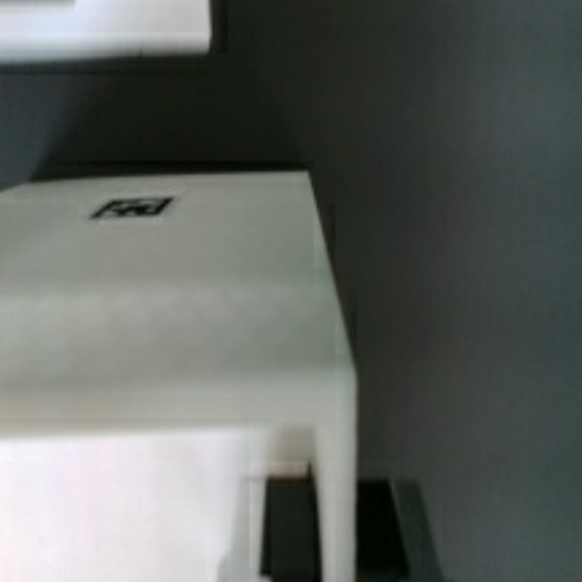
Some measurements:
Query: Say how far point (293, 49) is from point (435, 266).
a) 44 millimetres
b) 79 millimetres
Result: b
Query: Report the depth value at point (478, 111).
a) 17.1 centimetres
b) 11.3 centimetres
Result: a
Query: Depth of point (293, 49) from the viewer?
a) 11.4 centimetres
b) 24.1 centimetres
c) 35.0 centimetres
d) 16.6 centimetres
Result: d
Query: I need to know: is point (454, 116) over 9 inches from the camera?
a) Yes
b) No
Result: b
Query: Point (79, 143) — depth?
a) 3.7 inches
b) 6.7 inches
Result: b
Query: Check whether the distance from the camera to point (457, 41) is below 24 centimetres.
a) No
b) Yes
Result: b
